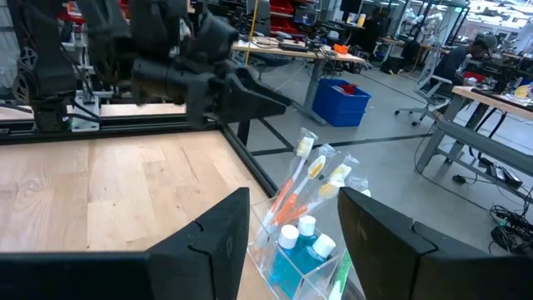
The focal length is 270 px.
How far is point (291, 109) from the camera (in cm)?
333.8
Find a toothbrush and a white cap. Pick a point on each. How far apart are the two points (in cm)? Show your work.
Toothbrush: at (315, 167), depth ≈ 33.7 cm
White cap: at (325, 244), depth ≈ 33.6 cm
Offset across the image ≈ 9.7 cm
Depth offset = 33.7 - 33.6 = 0.1 cm
Total distance = sqrt(offset across the image^2 + depth offset^2) = sqrt(9.7^2 + 0.1^2) = 9.7 cm
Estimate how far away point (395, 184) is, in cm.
227.6
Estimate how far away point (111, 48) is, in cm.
34.1
